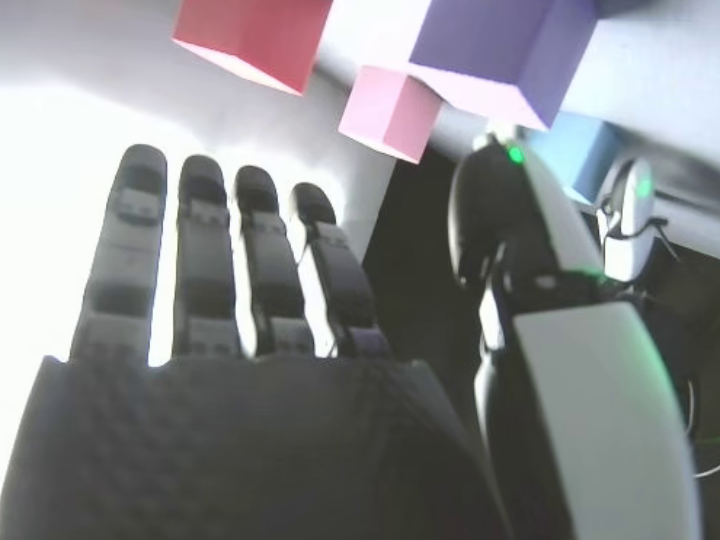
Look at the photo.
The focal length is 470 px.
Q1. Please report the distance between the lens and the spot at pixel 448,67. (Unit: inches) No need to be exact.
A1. It's roughly 7 in from the lens.

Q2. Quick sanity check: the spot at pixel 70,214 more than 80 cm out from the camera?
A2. No.

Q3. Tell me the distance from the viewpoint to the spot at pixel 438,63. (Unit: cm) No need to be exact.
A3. The camera is 19 cm from the spot at pixel 438,63.

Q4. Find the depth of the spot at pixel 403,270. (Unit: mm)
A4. Close to 1020 mm.

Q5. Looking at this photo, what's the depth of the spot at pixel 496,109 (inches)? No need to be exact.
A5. 9 in.

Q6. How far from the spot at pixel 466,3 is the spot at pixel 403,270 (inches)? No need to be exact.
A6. Straight line: 33 in.

